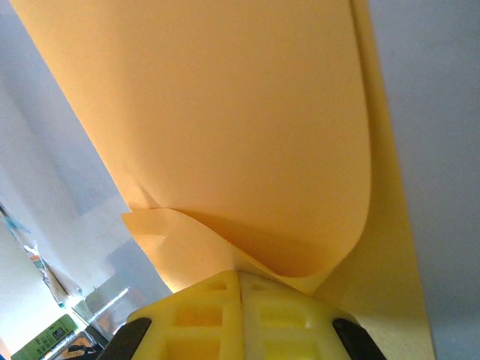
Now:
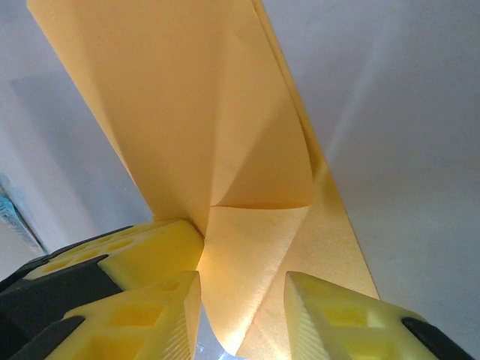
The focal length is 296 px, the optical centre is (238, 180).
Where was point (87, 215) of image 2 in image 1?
[53, 199]
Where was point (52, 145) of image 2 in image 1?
[10, 117]
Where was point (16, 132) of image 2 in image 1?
out of view
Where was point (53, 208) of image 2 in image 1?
[14, 180]
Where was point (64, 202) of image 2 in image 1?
[26, 179]
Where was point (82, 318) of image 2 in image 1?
on the gripper
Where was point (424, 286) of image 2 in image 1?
out of view
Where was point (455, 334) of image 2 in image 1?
out of view
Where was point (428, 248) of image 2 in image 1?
out of view
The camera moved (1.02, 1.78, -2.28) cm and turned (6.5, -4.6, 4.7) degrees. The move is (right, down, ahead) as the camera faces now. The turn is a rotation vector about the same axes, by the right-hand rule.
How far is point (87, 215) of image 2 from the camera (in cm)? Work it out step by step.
Same point in image 1: (53, 199)
Lens distortion: small
Without the rotation = (53, 199) rotated by (-6.5, 4.6, -4.7) degrees = (85, 245)
Disparity in y = 245 - 215 = 30 px
Pixels from centre = 245 - 180 = 65 px
Depth = (focal length × move down - pixels from centre × move ahead) / disparity = (296 × 1.78 - 65 × (-2.28)) / 30 = (526.88 - (-148.2)) / 30 = 675.08 / 30 = 22.5 cm
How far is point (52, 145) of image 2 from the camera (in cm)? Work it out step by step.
Same point in image 1: (10, 117)
Lens distortion: small
Without the rotation = (10, 117) rotated by (-6.5, 4.6, -4.7) degrees = (46, 170)
Disparity in y = 170 - 145 = 25 px
Pixels from centre = 170 - 180 = -10 px
Depth = (focal length × move down - pixels from centre × move ahead) / disparity = (296 × 1.78 - (-10) × (-2.28)) / 25 = (526.88 - 22.8) / 25 = 504.08 / 25 = 20.2 cm
